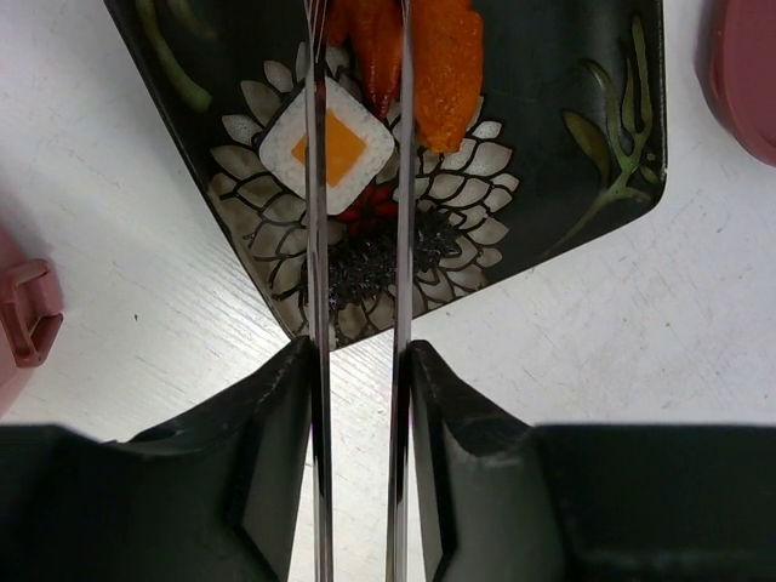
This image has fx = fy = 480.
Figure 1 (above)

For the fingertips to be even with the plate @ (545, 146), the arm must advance 0.11m.
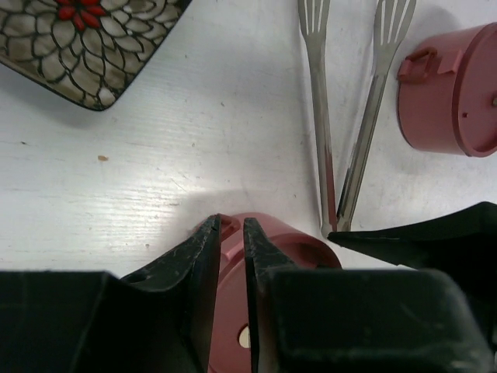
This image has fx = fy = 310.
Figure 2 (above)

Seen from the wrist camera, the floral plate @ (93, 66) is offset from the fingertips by 0.09m left.
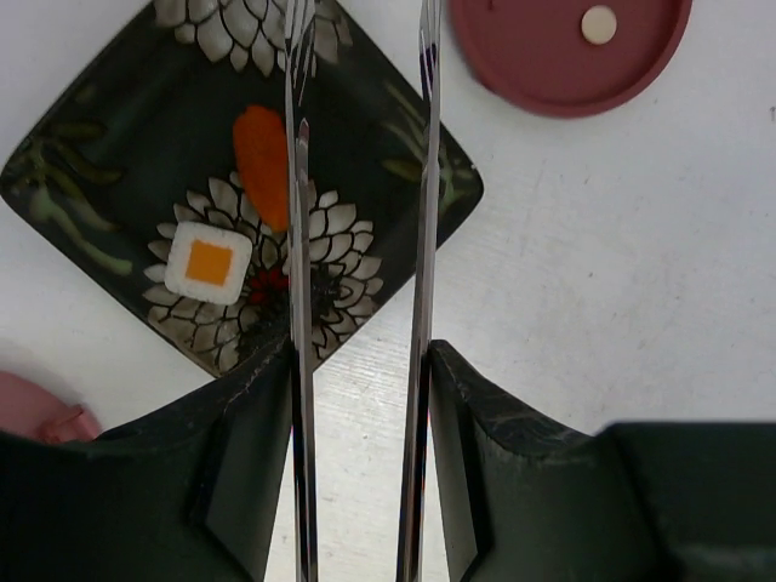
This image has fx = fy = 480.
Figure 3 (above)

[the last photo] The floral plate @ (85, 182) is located 0.20m from the end effector's fingertips.
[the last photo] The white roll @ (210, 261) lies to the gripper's left.
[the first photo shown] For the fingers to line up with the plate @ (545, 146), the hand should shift 0.08m right.
